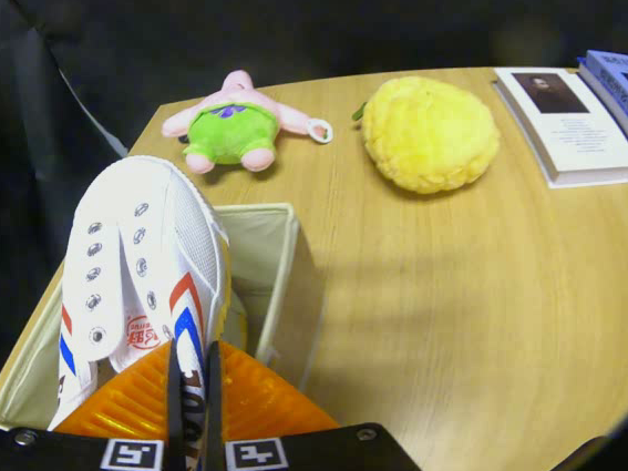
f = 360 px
distance camera to the spot at pixel (289, 13): 63 cm
the white shoe seen at (141, 270) z-depth: 14 cm
far object the spot at pixel (155, 329) vs the spot at pixel (347, 249): the spot at pixel (347, 249)
farthest of the spot at pixel (402, 67) and the spot at pixel (220, 153): the spot at pixel (402, 67)
shallower of the spot at pixel (82, 52) and the spot at pixel (377, 238): the spot at pixel (377, 238)
